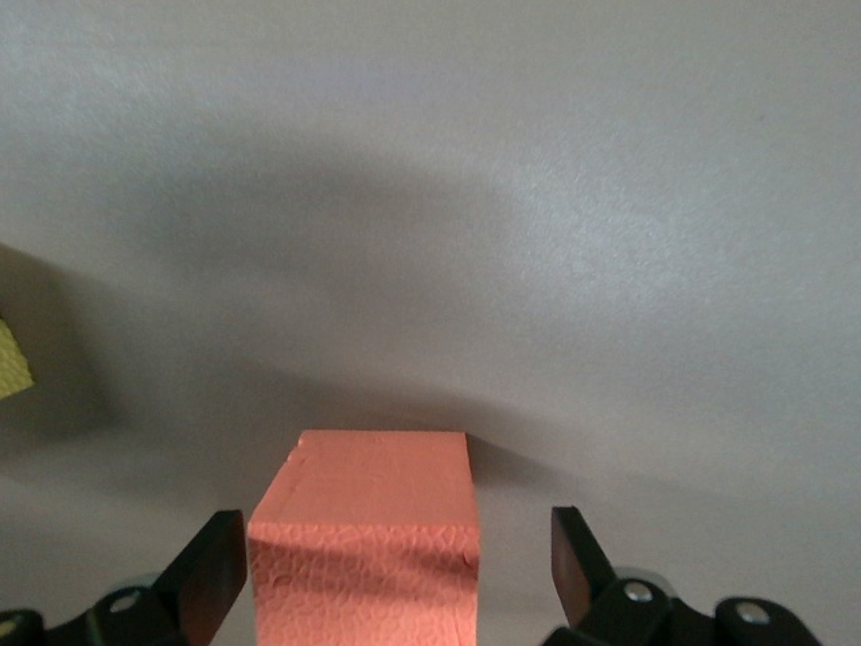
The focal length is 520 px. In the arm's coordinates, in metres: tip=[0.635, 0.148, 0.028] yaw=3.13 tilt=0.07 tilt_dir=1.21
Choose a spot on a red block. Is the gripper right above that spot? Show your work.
Red block: at (370, 526)
Spot straight below the gripper: (399, 514)
Error right in the picture ≈ -0.004 m
Error up in the picture ≈ 0.016 m (as if seen from straight overhead; perspective puts the point's pixel below the landing spot)
Picture right, in the arm's axes = (cos(yaw), sin(yaw)) = (cos(3.13), sin(3.13)) = (-1.000, 0.012)
Picture up, in the arm's axes = (-sin(yaw), cos(yaw)) = (-0.012, -1.000)
Move = error right × picture right + error up × picture up = -0.004 × (-1.000, 0.012) + 0.016 × (-0.012, -1.000) = (0.004, -0.016) m
Goal = tip + move = (0.635, 0.148) + (0.004, -0.016) = (0.639, 0.132) m
Distance to move = √(0.004² + (-0.016)²) = 0.016 m
Lined up (within 0.02 m)? 0.016 < 0.02, so yes
